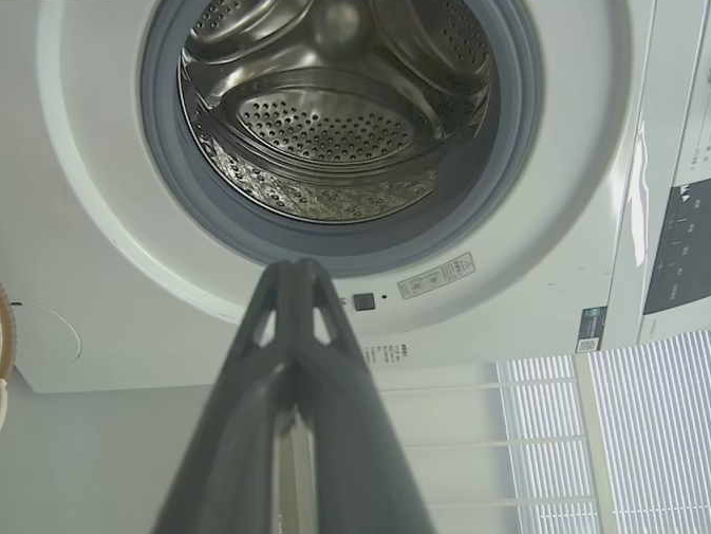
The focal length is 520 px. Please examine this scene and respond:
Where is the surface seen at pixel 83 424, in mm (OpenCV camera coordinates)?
(-435, 253, 806)

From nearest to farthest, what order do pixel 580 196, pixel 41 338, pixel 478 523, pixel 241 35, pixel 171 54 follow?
1. pixel 171 54
2. pixel 580 196
3. pixel 41 338
4. pixel 241 35
5. pixel 478 523

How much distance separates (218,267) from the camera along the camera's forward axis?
54.7 cm

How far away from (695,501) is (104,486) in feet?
6.051

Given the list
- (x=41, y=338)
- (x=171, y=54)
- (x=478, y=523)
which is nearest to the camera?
(x=171, y=54)

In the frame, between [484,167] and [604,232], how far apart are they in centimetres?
13.5

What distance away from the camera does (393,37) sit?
30.27 inches

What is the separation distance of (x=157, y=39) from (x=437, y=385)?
1.783 m

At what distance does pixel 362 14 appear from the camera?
745 mm

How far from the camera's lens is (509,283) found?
21.25 inches

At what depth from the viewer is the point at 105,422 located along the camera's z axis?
0.865m

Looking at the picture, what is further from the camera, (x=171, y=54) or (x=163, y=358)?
(x=163, y=358)

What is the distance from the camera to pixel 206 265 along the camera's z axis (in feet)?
1.790

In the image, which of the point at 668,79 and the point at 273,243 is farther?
the point at 273,243

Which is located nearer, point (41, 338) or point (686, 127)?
point (686, 127)

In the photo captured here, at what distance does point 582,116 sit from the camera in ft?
1.458

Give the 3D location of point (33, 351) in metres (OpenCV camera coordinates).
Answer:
(-0.397, 0.105, 0.611)

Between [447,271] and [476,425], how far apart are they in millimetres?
1585

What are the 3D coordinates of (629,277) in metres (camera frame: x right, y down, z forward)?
(0.275, 0.010, 0.544)

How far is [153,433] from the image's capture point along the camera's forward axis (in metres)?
1.017

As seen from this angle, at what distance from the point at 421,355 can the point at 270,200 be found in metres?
0.244

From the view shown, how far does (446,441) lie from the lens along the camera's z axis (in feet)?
6.556

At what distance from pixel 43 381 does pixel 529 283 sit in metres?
0.605
